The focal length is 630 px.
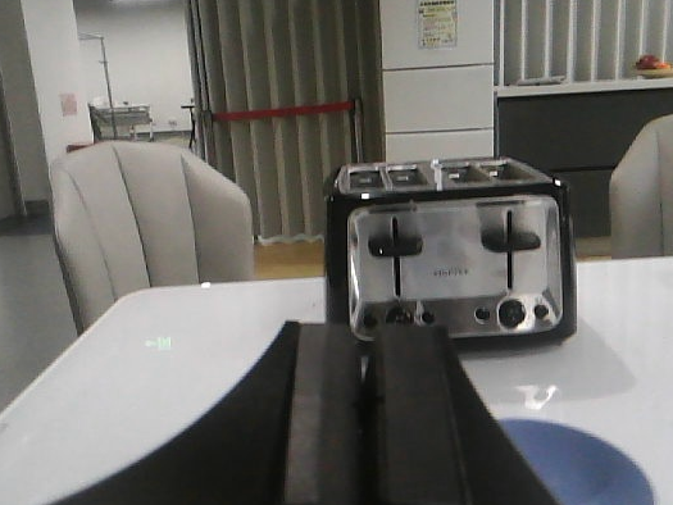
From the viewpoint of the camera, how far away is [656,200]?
161.1cm

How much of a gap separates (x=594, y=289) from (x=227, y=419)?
81.5 cm

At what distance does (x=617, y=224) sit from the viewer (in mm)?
1630

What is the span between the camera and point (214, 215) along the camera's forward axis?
1.640 metres

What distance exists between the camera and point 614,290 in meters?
0.808

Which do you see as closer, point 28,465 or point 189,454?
point 189,454

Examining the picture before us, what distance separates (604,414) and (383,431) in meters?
0.508

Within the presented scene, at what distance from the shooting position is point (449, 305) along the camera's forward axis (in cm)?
63.9

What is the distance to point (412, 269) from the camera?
63.2cm

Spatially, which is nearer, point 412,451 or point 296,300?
point 412,451

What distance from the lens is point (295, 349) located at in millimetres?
107

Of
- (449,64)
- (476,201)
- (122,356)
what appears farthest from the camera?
(449,64)

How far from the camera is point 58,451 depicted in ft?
1.767

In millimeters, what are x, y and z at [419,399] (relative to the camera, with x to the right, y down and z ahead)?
(12, 21, 92)

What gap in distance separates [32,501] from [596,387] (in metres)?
0.470

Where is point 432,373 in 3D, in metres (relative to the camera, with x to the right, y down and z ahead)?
(0.015, 0.019, 0.099)

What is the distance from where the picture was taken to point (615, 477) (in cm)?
38.4

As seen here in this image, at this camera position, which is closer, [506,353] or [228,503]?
[228,503]

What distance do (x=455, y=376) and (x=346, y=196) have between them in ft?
1.750

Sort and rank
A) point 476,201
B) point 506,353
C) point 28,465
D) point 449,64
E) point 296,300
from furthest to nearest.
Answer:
point 449,64
point 296,300
point 506,353
point 476,201
point 28,465

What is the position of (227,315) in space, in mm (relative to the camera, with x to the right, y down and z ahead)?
(-139, 81, 818)

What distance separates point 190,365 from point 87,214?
88.3 cm

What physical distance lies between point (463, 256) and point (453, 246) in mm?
15
